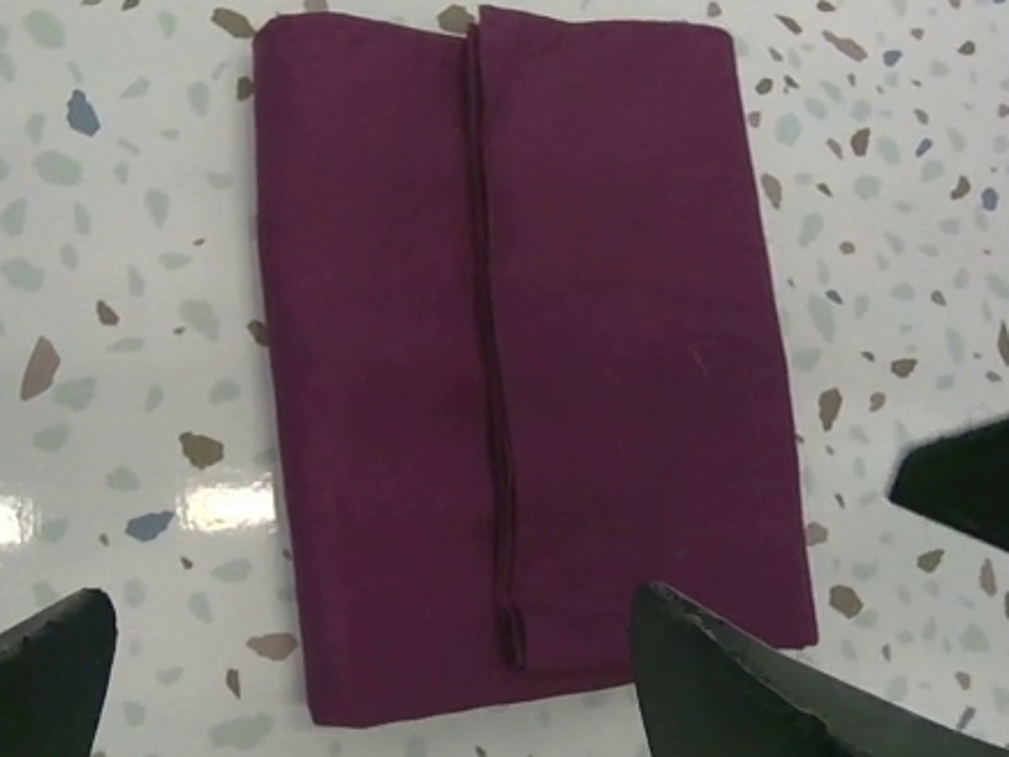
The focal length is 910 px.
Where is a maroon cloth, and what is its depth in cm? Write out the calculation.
Location: (533, 383)
Edge pixels: (488, 13), (563, 692)
Size in pixels = √((563 - 488)² + (692 - 13)²) = 683 px
True size ≈ 31.0 cm
Depth = focal length × true size / size in pixels = 910 × 31.0 / 683 = 41.3 cm
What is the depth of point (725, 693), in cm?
10.5
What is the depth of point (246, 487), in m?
0.39
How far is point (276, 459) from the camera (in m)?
0.39
